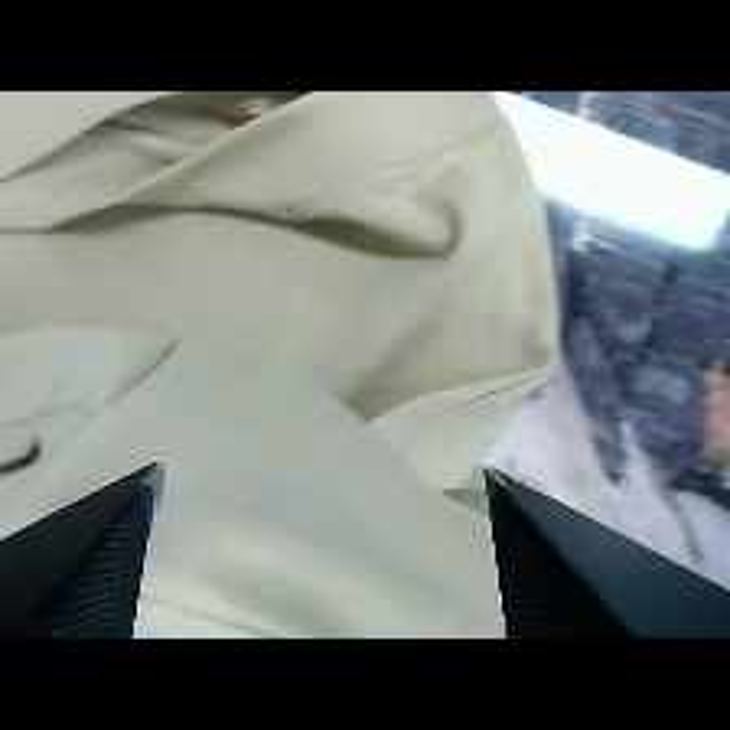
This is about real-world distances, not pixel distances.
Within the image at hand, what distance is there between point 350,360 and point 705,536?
251 mm

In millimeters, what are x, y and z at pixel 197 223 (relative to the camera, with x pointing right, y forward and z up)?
(-78, 486, 118)

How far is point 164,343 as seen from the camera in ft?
1.59

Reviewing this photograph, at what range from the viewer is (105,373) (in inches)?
18.92

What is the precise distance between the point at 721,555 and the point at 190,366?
35.7 centimetres

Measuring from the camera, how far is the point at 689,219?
468 mm

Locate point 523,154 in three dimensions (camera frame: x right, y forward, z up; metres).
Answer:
(0.130, 0.471, 0.157)

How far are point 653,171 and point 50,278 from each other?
1.282 feet

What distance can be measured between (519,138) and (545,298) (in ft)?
0.33

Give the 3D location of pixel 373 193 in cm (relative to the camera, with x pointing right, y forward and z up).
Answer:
(3.5, 47.1, 13.3)

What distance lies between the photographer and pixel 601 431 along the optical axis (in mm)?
477

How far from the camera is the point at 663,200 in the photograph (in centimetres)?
46.9

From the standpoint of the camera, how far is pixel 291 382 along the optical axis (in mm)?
474

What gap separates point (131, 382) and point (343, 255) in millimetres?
159

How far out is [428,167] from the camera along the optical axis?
1.531ft

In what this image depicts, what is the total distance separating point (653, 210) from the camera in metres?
0.47

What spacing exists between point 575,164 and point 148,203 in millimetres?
273

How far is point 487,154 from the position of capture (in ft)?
1.53
